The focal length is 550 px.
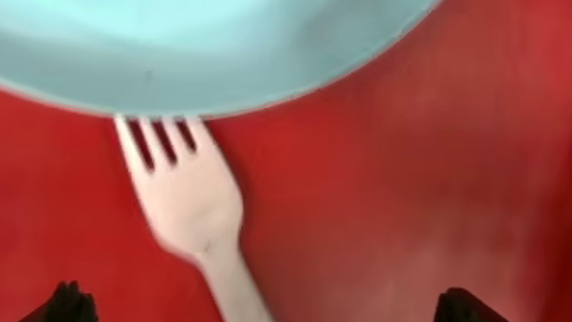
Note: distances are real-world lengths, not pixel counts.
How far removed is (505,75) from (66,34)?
0.141 meters

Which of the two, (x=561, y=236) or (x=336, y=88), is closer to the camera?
(x=336, y=88)

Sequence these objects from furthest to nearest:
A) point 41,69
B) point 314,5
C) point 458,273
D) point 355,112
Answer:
point 458,273
point 355,112
point 314,5
point 41,69

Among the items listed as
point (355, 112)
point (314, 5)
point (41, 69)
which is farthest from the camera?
point (355, 112)

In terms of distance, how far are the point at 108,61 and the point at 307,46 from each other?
0.053 metres

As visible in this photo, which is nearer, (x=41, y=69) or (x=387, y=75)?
(x=41, y=69)

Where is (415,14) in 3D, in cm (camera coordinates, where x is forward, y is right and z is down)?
(14.5, 3.5, -3.9)

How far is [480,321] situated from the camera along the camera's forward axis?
0.265ft

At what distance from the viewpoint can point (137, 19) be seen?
139mm

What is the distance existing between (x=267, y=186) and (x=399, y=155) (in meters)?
0.046

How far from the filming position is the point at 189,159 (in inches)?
6.04

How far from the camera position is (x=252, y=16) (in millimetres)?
147

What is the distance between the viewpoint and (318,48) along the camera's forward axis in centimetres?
14.7

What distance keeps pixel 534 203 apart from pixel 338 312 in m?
0.084

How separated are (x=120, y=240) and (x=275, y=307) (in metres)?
0.056

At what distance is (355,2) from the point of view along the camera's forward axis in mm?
150

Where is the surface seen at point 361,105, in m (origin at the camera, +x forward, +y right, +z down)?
(0.173, 0.024, -0.018)

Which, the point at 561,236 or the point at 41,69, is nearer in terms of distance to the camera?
the point at 41,69

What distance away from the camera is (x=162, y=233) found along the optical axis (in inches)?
6.13

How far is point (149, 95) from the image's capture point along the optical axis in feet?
0.458

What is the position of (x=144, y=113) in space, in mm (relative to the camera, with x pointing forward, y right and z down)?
(137, -36, -12)

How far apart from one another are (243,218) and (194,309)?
3.2 cm

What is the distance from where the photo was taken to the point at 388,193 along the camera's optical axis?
0.607 ft
